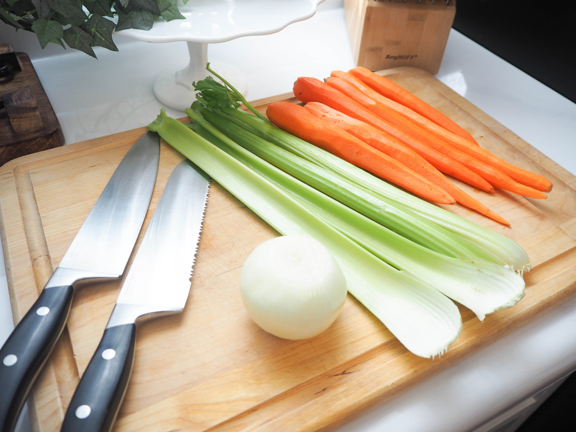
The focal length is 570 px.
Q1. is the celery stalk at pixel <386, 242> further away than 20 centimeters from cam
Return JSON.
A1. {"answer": true}

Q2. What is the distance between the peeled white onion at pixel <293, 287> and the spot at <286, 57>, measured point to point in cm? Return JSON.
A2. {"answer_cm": 45.0}

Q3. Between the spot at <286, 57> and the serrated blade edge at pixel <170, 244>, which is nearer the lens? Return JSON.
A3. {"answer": "serrated blade edge at pixel <170, 244>"}

